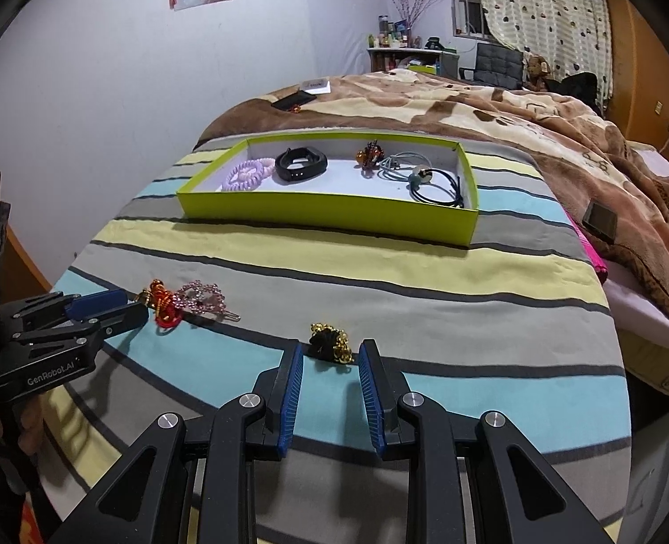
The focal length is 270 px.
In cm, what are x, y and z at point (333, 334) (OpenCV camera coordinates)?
(-0.1, 3.2, 14.0)

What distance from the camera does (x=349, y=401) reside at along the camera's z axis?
124 mm

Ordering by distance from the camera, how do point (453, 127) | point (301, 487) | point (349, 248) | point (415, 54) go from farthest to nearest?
point (415, 54)
point (453, 127)
point (349, 248)
point (301, 487)

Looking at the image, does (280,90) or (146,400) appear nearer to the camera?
(146,400)

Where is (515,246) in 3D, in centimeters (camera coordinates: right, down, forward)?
(14.4, -2.1, 18.3)

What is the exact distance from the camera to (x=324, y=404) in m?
0.125

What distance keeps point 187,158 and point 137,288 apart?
1.090 ft

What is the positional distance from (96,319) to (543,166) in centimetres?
73.0

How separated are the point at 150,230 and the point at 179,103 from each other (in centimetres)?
139.7

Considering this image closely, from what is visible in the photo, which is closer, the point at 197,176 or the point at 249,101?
the point at 197,176

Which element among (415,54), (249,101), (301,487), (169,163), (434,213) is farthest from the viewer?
(415,54)

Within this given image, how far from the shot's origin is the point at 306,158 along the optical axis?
32.3 cm

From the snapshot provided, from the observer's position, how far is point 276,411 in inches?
2.85

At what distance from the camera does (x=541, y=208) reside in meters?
0.218

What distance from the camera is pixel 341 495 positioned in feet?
0.296

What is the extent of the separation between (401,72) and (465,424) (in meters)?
1.707

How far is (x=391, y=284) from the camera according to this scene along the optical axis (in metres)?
0.173

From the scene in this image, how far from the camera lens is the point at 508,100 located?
32.25 inches

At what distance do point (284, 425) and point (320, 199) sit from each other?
6.41 inches

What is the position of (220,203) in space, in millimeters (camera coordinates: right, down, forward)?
(-104, -64, 231)

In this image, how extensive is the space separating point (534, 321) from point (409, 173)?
0.200m

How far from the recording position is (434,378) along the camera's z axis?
127 millimetres

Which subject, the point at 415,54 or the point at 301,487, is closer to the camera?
the point at 301,487
